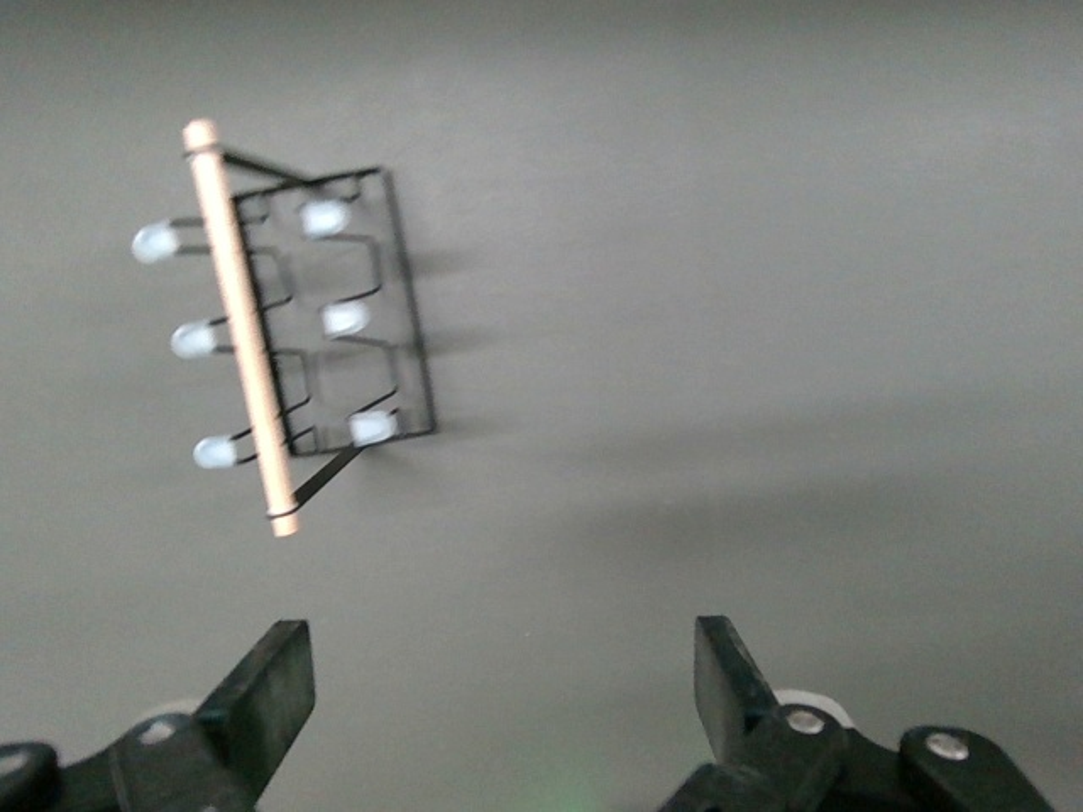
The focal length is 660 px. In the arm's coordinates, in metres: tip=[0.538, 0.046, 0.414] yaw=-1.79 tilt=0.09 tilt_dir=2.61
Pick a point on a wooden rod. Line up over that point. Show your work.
Wooden rod: at (200, 136)
Spot straight below the gripper: (548, 401)
Offset right in the image ≈ -0.190 m
Offset up in the image ≈ 0.187 m
Image right, in the arm's axes = (cos(yaw), sin(yaw)) = (cos(-1.79), sin(-1.79)) = (-0.217, -0.976)
Image up, in the arm's axes = (-sin(yaw), cos(yaw)) = (0.976, -0.217)
Move = offset right × image right + offset up × image up = -0.190 × (-0.217, -0.976) + 0.187 × (0.976, -0.217) = (0.224, 0.145) m
New position = tip + move = (0.538, 0.046) + (0.224, 0.145) = (0.762, 0.191) m
Distance to move = √(0.224² + 0.145²) = 0.267 m
Lined up to begin with (within 0.02 m)? 0.267 ≥ 0.02, so no
